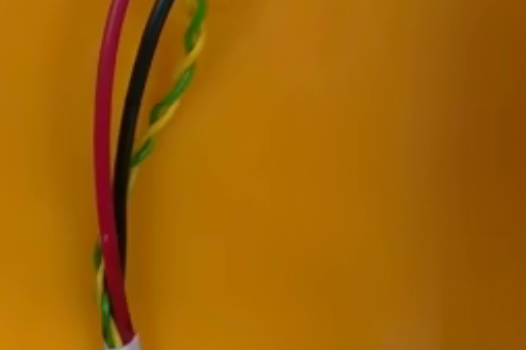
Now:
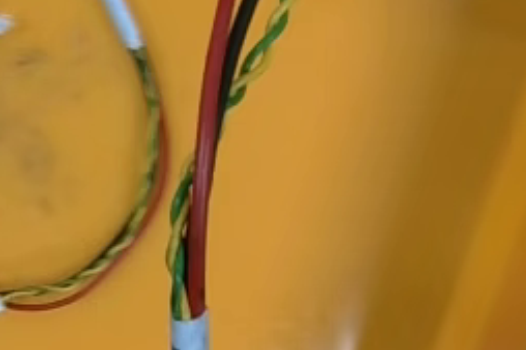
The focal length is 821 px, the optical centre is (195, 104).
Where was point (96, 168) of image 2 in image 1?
out of view
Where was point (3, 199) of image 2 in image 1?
out of view
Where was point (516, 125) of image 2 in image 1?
out of view
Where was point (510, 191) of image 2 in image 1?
out of view
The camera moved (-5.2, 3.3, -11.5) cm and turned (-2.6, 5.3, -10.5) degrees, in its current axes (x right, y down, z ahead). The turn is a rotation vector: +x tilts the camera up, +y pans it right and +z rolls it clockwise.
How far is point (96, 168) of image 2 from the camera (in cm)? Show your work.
In image 1: out of view, so can't triangulate
Estimated depth ≈ 23.1 cm
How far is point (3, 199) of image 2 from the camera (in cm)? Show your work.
In image 1: out of view, so can't triangulate
Estimated depth ≈ 23.3 cm
